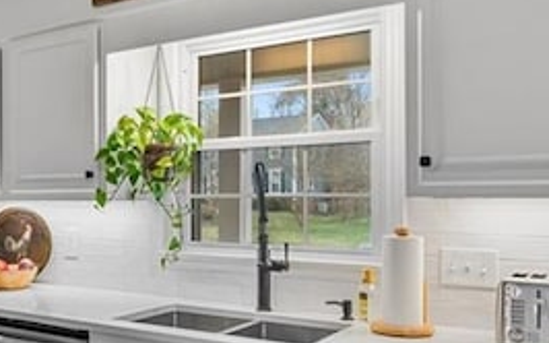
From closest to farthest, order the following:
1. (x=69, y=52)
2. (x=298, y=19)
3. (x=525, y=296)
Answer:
(x=525, y=296), (x=298, y=19), (x=69, y=52)

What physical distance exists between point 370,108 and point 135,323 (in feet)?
3.94

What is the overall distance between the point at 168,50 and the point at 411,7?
1.14 meters

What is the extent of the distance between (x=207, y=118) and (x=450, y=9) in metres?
1.17

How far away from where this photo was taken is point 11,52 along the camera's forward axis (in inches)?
124

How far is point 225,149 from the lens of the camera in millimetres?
2955

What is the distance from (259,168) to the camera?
2666mm

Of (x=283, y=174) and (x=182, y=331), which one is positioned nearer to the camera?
(x=182, y=331)

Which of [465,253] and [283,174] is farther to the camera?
[283,174]

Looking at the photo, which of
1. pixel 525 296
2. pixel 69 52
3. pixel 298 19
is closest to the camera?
pixel 525 296

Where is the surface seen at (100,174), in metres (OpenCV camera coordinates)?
(-0.75, 0.01, 2.85)

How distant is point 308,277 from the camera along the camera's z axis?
2667 millimetres

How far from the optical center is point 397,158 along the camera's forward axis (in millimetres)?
2587

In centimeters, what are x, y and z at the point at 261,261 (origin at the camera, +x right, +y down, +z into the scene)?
(-6, 35, 260)

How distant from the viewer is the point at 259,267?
261 centimetres

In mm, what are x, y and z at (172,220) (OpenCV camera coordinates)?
(-455, 215, 2955)

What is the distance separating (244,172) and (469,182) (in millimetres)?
1063

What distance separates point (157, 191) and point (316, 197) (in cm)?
64

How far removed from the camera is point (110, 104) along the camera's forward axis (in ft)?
9.45

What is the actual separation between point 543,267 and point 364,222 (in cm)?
64

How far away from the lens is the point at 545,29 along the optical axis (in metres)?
2.10

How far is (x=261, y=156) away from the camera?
293 centimetres
